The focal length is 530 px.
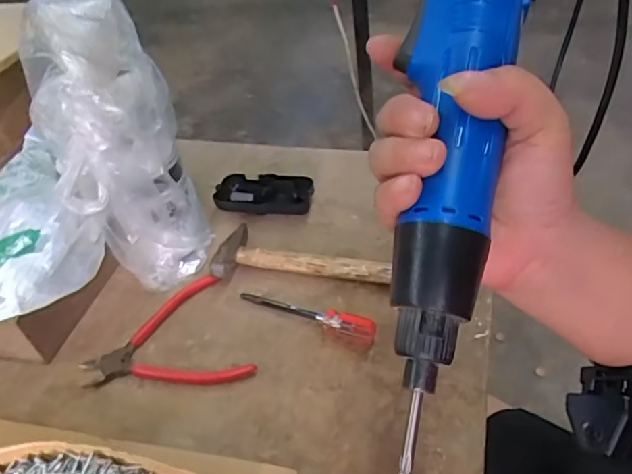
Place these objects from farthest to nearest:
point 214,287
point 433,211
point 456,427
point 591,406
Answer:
point 214,287 > point 456,427 > point 591,406 > point 433,211

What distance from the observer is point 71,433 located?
427 mm

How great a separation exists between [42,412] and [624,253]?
44.7cm

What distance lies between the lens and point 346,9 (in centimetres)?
200.7

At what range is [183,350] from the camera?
0.489m

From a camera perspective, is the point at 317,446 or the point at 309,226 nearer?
the point at 317,446

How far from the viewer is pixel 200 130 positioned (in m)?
2.074

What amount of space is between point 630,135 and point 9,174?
58.12 inches

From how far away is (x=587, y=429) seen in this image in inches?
10.16

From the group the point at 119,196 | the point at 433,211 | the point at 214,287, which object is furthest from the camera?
the point at 214,287

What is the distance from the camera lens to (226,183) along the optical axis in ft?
2.047

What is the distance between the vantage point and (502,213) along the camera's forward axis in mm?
225

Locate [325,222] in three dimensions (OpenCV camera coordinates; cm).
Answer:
(1.1, -1.6, 59.3)

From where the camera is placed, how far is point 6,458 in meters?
0.364

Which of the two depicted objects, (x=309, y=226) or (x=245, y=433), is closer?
(x=245, y=433)

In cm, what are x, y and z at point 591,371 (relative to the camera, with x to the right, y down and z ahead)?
(15.2, 7.4, 28.5)

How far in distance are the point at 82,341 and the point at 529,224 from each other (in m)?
0.436

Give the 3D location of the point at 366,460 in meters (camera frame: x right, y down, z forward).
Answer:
(0.038, 0.166, 0.393)

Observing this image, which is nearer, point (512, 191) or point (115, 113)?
point (512, 191)

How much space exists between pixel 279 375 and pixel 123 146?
0.742 ft

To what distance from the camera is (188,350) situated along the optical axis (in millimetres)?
487

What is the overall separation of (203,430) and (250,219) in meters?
0.242

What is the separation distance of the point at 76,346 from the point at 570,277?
0.443 meters
